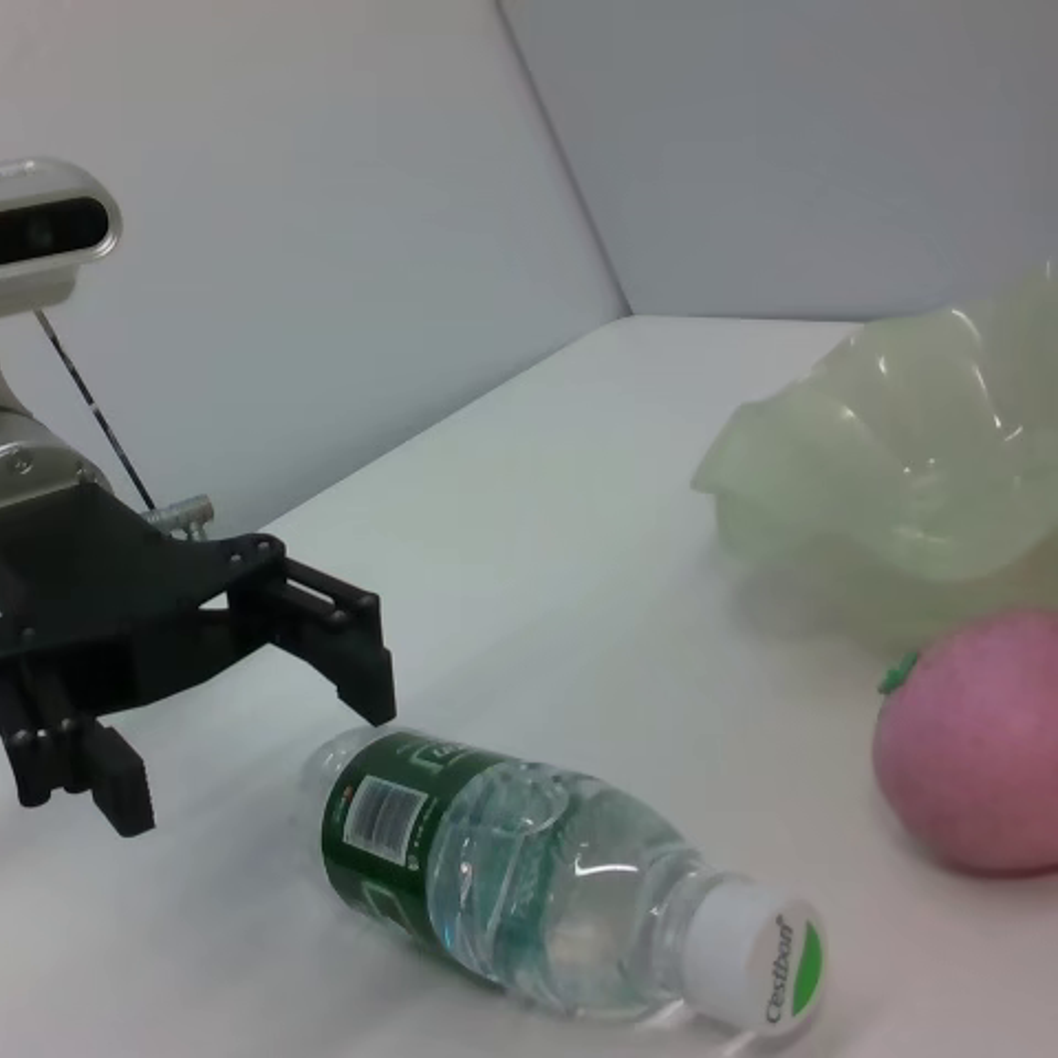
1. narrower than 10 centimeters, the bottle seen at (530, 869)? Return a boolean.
true
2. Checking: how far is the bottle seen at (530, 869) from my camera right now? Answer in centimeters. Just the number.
34.2
